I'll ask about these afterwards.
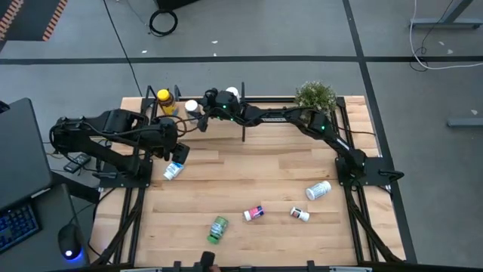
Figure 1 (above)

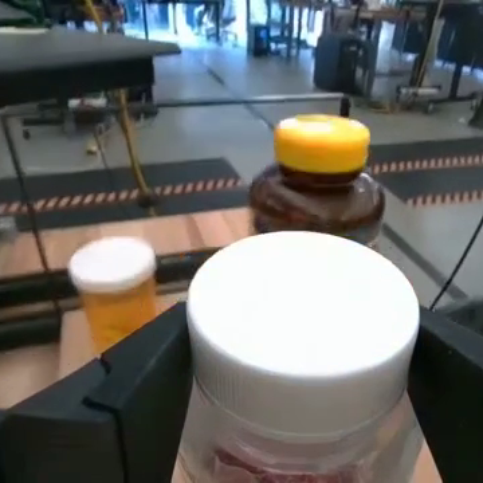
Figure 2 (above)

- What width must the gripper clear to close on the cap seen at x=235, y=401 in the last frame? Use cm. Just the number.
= 4.4
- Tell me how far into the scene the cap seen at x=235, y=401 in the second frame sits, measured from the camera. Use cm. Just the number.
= 8.3
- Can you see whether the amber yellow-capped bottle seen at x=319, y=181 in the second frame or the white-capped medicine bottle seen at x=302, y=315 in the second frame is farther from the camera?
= amber yellow-capped bottle
